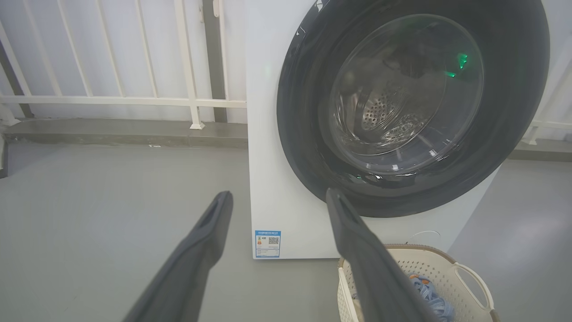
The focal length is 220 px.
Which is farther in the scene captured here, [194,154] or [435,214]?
[194,154]

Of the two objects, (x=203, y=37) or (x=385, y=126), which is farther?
(x=203, y=37)

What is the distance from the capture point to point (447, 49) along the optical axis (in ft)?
1.245

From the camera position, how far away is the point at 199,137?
1.221 metres

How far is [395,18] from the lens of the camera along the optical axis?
1.108 ft

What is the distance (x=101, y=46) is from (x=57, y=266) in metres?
1.058

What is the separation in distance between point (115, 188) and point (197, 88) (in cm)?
66.5

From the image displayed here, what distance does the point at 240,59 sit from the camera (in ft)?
3.786

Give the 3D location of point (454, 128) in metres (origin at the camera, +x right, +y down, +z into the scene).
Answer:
(0.362, -0.097, 0.463)

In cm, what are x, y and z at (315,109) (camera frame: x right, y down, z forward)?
(5.4, -11.7, 40.2)

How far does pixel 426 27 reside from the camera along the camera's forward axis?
35.5cm

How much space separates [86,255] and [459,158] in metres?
0.994

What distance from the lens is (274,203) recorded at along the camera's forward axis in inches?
20.24

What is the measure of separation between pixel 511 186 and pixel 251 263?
4.485 feet

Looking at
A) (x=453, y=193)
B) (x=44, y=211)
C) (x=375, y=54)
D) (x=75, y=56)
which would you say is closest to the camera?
(x=375, y=54)

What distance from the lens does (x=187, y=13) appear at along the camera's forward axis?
102.5cm

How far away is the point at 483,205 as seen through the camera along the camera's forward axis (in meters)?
0.942

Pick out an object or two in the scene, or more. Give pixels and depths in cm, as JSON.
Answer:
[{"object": "white railing", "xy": [125, 101], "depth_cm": 120.1}, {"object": "door", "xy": [309, 147], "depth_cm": 42.4}]
